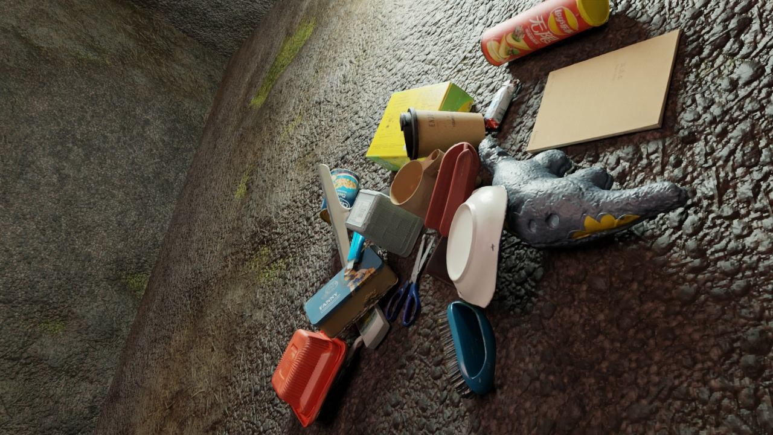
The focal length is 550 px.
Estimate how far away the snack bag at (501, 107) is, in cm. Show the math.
Edge pixels: (512, 80), (487, 130)
True size across the line of sight ≈ 9.6 cm
Size in the image = √((512 - 487)² + (130 - 80)²) = 56 px
Distance from the camera = focal length · true size / size in the image = 550 · 9.6 / 56 = 94.3 cm
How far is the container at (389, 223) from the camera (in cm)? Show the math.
Edge pixels: (353, 204), (416, 240)
True size across the line of sight ≈ 13.4 cm
Size in the image = √((416 - 353)² + (240 - 204)²) = 73 px
Distance from the camera = focal length · true size / size in the image = 550 · 13.4 / 73 = 101.0 cm
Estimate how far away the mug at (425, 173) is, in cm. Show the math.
Edge pixels: (463, 142), (418, 216)
True size across the line of sight ≈ 14.7 cm
Size in the image = √((463 - 418)² + (216 - 142)²) = 87 px
Distance from the camera = focal length · true size / size in the image = 550 · 14.7 / 87 = 92.9 cm
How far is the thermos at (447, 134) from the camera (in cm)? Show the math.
Edge pixels: (403, 136), (484, 120)
True size across the line of sight ≈ 14.1 cm
Size in the image = √((484 - 403)² + (136 - 120)²) = 83 px
Distance from the camera = focal length · true size / size in the image = 550 · 14.1 / 83 = 93.4 cm
